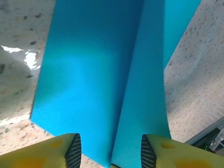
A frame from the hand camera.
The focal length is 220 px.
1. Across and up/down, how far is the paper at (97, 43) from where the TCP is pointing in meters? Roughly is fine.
Left by 0.01m, up by 0.03m.
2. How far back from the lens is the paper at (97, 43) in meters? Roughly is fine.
0.11m.
